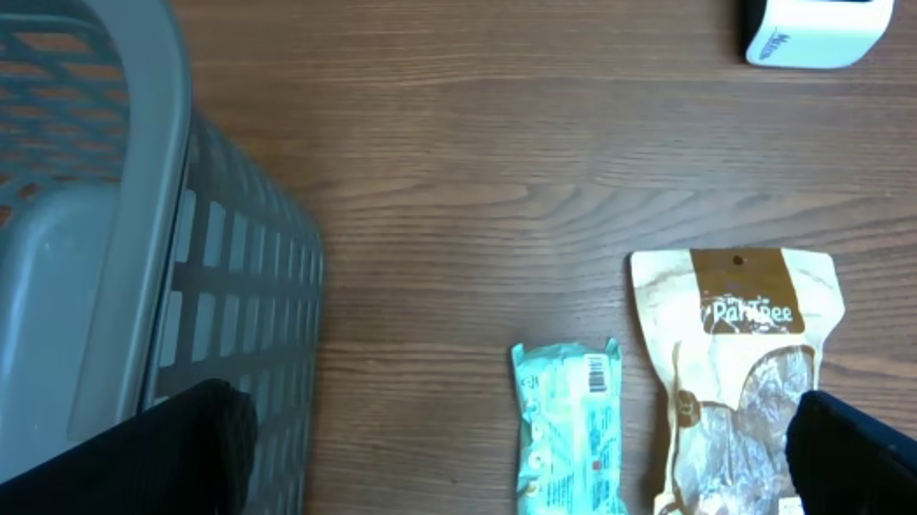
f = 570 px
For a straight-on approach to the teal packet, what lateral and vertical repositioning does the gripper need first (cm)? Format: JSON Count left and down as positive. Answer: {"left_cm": -3.7, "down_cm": 23.2}
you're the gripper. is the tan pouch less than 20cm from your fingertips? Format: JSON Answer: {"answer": false}
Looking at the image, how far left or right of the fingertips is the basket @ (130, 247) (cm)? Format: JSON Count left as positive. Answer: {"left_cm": 8.9}
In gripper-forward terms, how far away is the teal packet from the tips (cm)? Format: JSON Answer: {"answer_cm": 21.1}
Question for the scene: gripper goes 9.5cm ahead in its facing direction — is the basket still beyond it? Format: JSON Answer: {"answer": false}
